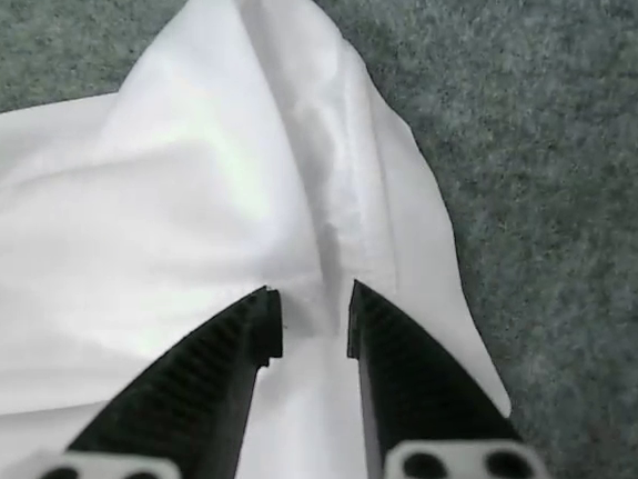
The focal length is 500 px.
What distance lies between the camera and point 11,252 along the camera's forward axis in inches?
5.66

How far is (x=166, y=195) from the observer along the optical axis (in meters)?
0.140

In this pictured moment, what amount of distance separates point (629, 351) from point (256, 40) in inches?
5.56

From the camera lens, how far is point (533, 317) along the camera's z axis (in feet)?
0.513

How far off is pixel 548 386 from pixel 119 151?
0.146 metres

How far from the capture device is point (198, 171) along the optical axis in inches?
5.44

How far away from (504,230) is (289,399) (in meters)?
0.081

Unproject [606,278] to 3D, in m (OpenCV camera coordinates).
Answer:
(0.086, 0.012, 0.153)

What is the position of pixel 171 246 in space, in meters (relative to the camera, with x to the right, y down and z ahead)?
(-0.042, 0.002, 0.142)

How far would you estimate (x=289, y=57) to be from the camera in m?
0.134

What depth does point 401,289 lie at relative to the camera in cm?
14.2

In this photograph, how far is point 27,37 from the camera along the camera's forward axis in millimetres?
157

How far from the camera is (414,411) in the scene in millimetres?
92

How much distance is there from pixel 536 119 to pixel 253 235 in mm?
89

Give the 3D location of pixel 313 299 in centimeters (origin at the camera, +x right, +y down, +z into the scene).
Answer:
(-0.2, 1.7, 14.2)

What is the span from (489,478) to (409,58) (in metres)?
0.115

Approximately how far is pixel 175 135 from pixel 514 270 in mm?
107

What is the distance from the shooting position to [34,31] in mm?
156
